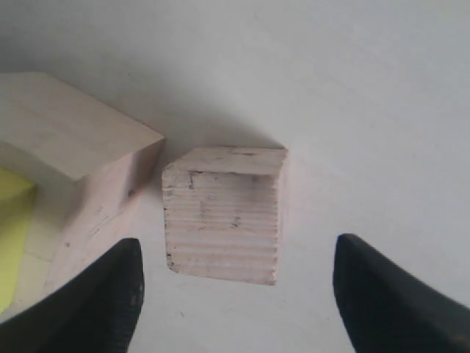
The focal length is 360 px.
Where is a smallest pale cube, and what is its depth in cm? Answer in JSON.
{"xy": [224, 193], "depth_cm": 15.0}
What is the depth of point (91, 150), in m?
0.152
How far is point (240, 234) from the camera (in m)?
0.153
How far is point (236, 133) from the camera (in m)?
0.193
